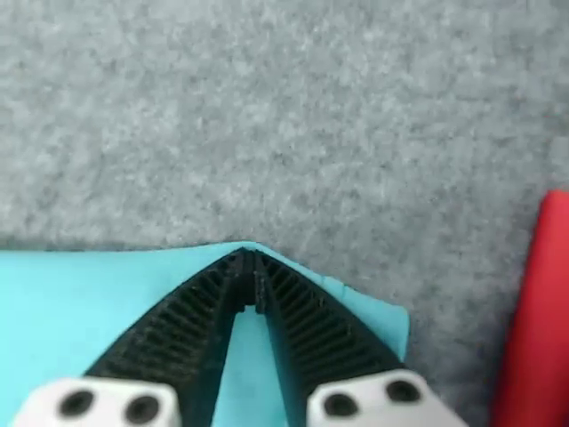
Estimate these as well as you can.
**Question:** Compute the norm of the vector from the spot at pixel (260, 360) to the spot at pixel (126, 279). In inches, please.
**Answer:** 1.9 inches

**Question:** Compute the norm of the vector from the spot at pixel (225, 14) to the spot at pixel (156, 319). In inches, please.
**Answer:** 3.4 inches

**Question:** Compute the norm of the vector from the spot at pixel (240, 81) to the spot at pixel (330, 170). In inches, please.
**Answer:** 1.5 inches

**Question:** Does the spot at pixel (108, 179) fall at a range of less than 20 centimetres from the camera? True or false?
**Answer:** true

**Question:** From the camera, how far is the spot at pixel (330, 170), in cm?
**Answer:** 12.2 centimetres

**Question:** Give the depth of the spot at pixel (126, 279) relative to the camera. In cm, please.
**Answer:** 12.4 centimetres

